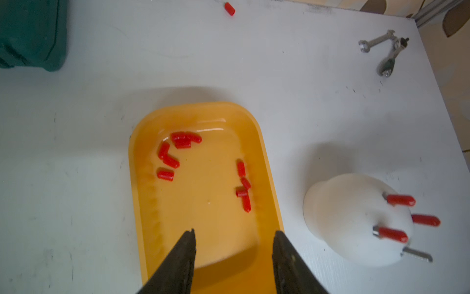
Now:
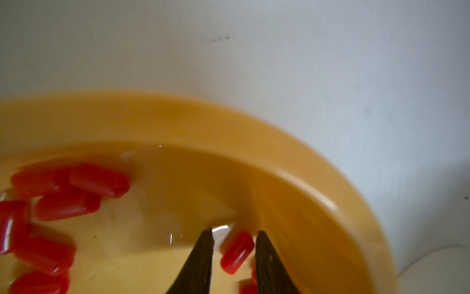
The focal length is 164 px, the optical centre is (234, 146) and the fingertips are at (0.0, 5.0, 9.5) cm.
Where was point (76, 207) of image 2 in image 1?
[186, 144]
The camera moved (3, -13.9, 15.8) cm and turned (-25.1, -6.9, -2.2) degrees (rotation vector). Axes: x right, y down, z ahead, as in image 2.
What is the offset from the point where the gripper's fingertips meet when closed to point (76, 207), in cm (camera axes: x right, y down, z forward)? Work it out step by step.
In image 1: (186, 144)
Lens distortion: small
Corrected for the turn = (186, 144) rotated by (25.1, 6.9, 2.2) degrees = (205, 66)
Disparity in y = 66 - 207 = -141 px
Pixels from centre = 66 - 146 = -80 px
Depth = (focal length * move down - pixels from centre * move ahead) / disparity = (164 * (-13.9) - (-80) * 15.8) / (-141) = (-2279.6 - (-1264)) / (-141) = -1015.6 / (-141) = 7.2 cm
Right of the camera ≈ -7.0 cm
Down from the camera ≈ 2.5 cm
From the fingertips = (right, down, depth) - fingertips = (-7.0, 2.5, 7.2) - (0.0, 5.0, 9.5) = (-7.0, -2.5, -2.3) cm
Between the fingers? no
